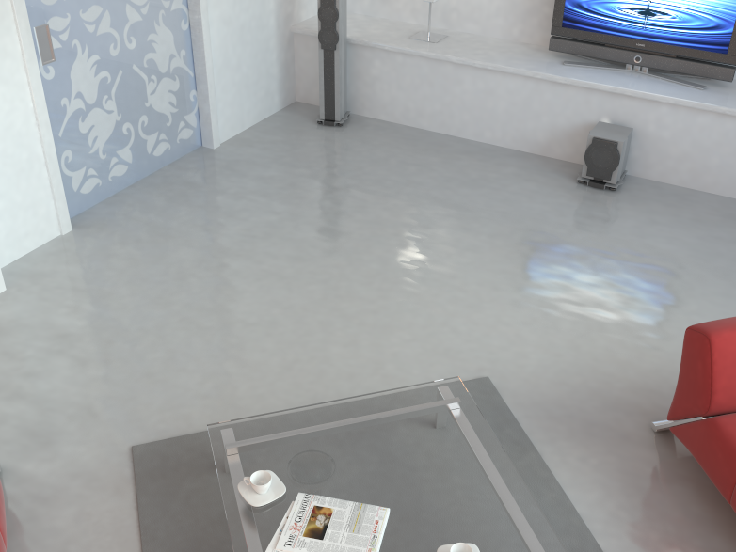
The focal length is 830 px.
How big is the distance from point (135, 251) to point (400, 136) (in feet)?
8.10

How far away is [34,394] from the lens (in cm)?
398

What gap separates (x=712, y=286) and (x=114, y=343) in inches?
133

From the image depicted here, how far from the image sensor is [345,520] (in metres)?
2.93

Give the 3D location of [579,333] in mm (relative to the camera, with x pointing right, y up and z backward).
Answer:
(1136, -308, -4436)

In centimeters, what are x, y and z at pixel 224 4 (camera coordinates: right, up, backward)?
(-103, 195, -607)

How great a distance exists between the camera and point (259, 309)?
4587 mm

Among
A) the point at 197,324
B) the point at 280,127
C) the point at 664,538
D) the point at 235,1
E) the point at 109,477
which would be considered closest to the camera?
the point at 664,538

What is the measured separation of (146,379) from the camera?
4079 millimetres

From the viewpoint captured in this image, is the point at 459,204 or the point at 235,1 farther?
the point at 235,1

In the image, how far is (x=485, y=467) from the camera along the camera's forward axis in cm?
319

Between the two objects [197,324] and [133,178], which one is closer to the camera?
[197,324]

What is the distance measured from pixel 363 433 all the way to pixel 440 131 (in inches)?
153

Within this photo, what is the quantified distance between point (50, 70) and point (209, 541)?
307 centimetres

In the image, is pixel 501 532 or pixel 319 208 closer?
pixel 501 532

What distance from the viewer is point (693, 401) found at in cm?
340

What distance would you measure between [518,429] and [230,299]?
1794 millimetres

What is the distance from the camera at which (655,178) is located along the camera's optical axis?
604cm

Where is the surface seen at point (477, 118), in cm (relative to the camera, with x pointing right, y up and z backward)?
(86, 124, -651)

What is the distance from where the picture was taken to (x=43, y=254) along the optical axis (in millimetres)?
5051

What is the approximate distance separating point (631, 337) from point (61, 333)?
2992 mm

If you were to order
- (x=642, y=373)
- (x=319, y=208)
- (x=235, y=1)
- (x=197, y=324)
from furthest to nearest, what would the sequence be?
1. (x=235, y=1)
2. (x=319, y=208)
3. (x=197, y=324)
4. (x=642, y=373)

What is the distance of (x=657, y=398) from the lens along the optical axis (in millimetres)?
3991
